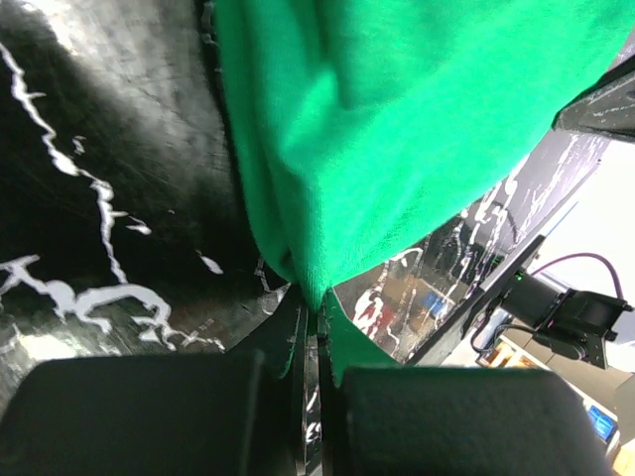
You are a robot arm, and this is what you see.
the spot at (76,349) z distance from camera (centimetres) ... 9.5
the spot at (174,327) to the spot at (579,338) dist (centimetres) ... 52.0
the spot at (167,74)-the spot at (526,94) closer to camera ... spot at (167,74)
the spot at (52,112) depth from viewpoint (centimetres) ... 6.5
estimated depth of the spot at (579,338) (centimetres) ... 47.3
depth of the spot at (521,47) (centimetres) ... 15.1
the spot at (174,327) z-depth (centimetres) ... 11.7
